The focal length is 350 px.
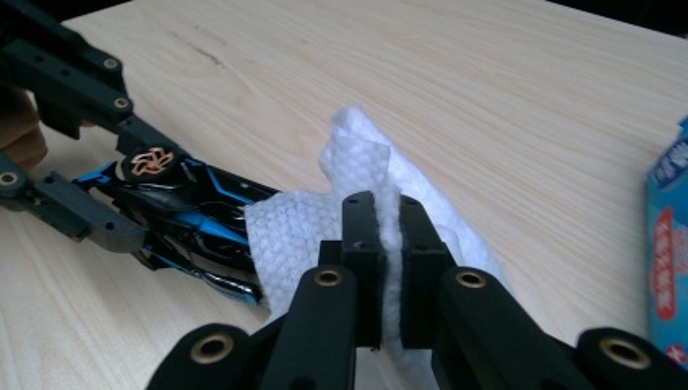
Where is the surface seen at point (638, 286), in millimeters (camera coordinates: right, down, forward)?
(147, 46, 175)

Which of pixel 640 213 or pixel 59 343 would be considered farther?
pixel 640 213

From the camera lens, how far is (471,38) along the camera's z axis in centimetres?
34.5

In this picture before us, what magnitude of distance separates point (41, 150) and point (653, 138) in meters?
0.386

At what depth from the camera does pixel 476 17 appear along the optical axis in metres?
0.376

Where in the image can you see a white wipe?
[357,163]

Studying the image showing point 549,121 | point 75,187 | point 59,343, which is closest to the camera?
point 75,187

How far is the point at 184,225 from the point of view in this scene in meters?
0.140

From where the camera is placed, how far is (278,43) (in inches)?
13.58

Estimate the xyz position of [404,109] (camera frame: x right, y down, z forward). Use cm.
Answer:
(4.7, -6.5, 27.1)

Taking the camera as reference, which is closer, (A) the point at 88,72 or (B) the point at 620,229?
(A) the point at 88,72

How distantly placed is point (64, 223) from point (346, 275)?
0.415 feet

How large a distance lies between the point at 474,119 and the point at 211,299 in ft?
0.704

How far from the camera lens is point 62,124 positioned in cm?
17.9

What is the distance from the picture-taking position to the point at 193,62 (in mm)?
323

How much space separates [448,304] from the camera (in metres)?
0.064

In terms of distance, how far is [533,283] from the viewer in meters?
0.177

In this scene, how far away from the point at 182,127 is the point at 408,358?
0.242m
